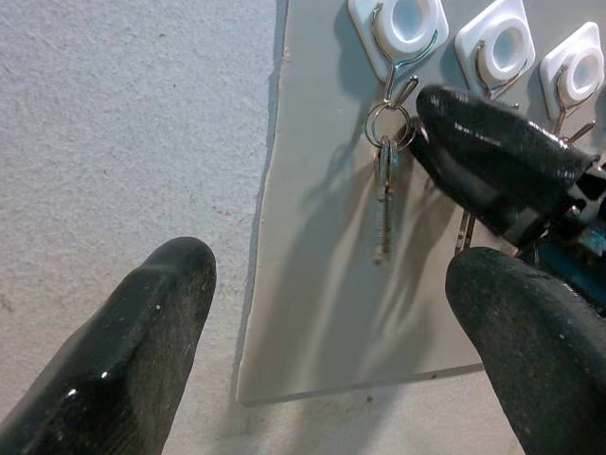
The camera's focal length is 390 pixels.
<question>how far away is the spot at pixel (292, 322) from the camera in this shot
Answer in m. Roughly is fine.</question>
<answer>0.20 m.</answer>
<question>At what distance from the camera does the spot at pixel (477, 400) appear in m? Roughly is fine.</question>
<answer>0.29 m.</answer>
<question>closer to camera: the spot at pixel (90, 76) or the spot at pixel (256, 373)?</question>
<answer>The spot at pixel (90, 76).</answer>
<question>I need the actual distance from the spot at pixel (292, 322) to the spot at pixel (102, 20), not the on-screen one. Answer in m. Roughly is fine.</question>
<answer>0.15 m.</answer>
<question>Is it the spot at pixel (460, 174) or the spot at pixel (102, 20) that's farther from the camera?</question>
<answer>The spot at pixel (460, 174).</answer>
